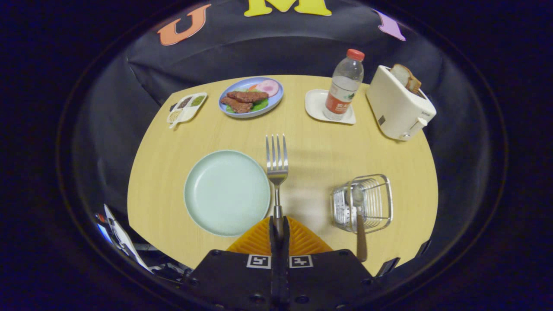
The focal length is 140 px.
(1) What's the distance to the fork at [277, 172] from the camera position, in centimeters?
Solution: Approx. 18.4 centimeters
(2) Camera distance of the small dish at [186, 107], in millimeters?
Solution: Approx. 404 millimeters
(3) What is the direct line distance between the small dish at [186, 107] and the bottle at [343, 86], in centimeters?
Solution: Approx. 52.1 centimeters
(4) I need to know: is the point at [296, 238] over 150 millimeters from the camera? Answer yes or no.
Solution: No
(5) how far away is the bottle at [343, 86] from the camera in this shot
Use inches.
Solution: Approx. 8.9 inches
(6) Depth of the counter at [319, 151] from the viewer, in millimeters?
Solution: Approx. 314 millimeters
